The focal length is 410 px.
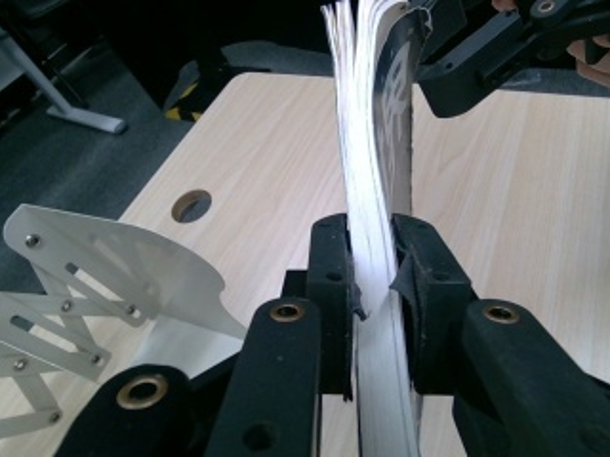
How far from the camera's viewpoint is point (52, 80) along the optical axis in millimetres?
1927

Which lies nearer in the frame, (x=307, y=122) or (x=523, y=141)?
(x=523, y=141)

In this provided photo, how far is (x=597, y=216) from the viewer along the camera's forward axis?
0.35 meters

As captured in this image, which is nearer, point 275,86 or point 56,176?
point 275,86

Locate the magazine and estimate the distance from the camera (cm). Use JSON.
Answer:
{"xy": [378, 191], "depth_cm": 10.3}

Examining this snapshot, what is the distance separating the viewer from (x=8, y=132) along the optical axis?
205.9cm

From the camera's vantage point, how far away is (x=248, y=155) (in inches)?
20.14

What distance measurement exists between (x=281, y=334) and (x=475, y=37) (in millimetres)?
140

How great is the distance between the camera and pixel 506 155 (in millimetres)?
411

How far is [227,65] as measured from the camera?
167.6 cm

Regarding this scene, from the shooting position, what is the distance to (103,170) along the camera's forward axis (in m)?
1.67

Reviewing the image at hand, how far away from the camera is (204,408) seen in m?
0.06

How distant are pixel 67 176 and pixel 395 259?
74.79 inches

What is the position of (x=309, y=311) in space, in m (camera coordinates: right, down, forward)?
(0.001, 0.014, 0.072)

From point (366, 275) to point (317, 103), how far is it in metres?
0.48

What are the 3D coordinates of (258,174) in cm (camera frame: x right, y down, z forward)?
(-5.4, -6.4, 48.8)

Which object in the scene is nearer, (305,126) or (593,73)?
(593,73)

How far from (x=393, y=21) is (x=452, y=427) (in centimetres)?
26.8
